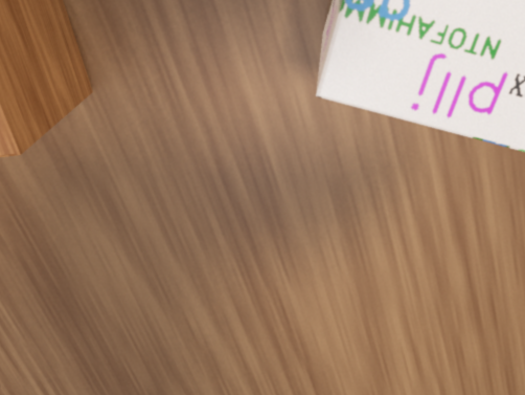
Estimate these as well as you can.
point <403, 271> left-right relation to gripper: right
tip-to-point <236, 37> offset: left by 1 in, up by 1 in and forward by 5 in
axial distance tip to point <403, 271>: 5 in
